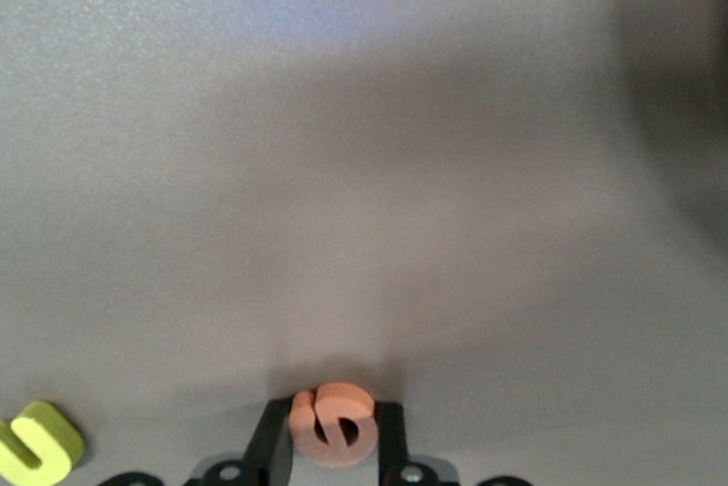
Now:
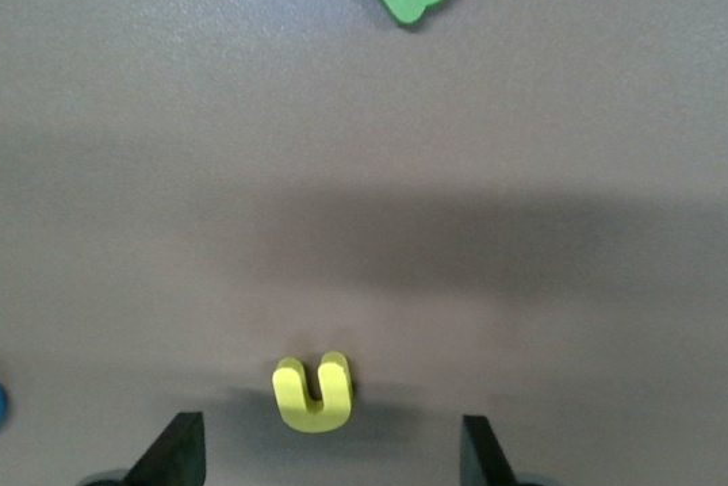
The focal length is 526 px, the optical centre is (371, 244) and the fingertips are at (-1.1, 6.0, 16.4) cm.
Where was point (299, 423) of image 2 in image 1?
[28, 481]
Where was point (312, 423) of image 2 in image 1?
[41, 478]
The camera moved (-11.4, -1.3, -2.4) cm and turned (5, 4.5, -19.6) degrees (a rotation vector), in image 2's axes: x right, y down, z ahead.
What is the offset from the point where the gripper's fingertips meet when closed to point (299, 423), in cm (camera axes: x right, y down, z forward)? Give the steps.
In image 1: (28, 481)
Lens distortion: small
Without the rotation = (28, 481) rotated by (-5, -4.5, 19.6) degrees = (-123, 403)
Parallax in x = -123 − 299 = -422 px
Pixels from centre = -123 − 371 = -494 px
Depth = (focal length × move right − pixels from centre × move ahead) / parallax = (526 × (-11.4) − (-494) × (-2.4)) / (-422) = (-5996.4 − 1185.6) / (-422) = -7182 / (-422) = 17.0 cm
Right of the camera = (x − centre x) × depth / focal length = (299 − 371) × 17.0 / 526 = -2.3 cm
Down from the camera = (y − centre y) × depth / focal length = (423 − 244) × 17.0 / 526 = 5.8 cm
From the fingertips = (right, down, depth) − fingertips = (-2.3, 5.8, 17.0) − (-1.1, 6.0, 16.4) = (-1.2, -0.2, 0.6) cm
Between the fingers? maybe
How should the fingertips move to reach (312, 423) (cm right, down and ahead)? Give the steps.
In image 1: (41, 478)
Lens distortion: small
Without the rotation = (41, 478) rotated by (-5, -4.5, 19.6) degrees = (-107, 404)
Parallax in x = -107 − 312 = -419 px
Pixels from centre = -107 − 371 = -478 px
Depth = (focal length × move right − pixels from centre × move ahead) / parallax = (526 × (-11.4) − (-478) × (-2.4)) / (-419) = (-5996.4 − 1147.2) / (-419) = -7143.6 / (-419) = 17.0 cm
Right of the camera = (x − centre x) × depth / focal length = (312 − 371) × 17.0 / 526 = -1.9 cm
Down from the camera = (y − centre y) × depth / focal length = (423 − 244) × 17.0 / 526 = 5.8 cm
From the fingertips = (right, down, depth) − fingertips = (-1.9, 5.8, 17.0) − (-1.1, 6.0, 16.4) = (-0.8, -0.2, 0.6) cm
Between the fingers? maybe
